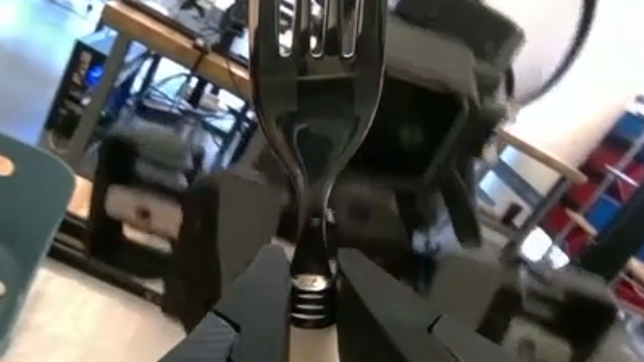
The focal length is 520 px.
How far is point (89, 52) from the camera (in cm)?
234.6
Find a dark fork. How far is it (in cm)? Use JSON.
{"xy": [313, 88], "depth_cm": 9.9}
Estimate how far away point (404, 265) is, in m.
0.203
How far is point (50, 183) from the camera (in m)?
0.502
